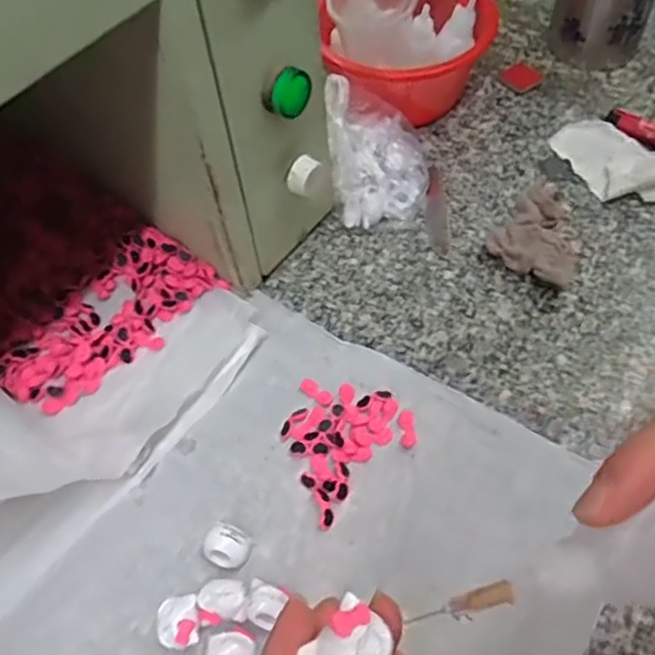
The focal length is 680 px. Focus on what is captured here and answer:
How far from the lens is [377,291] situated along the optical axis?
486 millimetres

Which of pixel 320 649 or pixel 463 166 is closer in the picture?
pixel 320 649

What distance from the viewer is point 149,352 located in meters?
0.442

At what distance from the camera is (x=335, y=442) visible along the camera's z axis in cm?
41.5

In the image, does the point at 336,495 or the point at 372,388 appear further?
the point at 372,388

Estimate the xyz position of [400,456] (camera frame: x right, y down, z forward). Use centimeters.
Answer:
(4.4, 7.8, 41.3)

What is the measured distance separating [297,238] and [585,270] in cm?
21.0

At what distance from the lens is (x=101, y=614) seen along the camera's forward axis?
370 mm

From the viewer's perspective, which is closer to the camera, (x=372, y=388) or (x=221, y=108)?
(x=221, y=108)

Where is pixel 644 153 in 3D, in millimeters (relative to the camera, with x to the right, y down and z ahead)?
(244, -134, 526)

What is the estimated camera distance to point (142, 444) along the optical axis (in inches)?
15.84

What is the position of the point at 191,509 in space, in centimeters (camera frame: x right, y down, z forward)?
(-8.1, 10.8, 40.4)

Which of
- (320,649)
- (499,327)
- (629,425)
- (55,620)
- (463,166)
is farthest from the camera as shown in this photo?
(463,166)

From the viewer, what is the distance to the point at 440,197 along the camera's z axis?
1.745ft

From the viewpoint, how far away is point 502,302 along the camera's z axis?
47.6 cm

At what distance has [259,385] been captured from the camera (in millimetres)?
452

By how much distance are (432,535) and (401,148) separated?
0.967ft

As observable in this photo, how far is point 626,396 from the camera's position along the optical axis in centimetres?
42.8

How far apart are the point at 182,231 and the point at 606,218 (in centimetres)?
31.3

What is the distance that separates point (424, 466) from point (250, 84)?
241mm

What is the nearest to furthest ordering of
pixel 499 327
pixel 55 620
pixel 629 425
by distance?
pixel 55 620 < pixel 629 425 < pixel 499 327

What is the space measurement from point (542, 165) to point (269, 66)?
267 mm

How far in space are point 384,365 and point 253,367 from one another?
0.292 ft
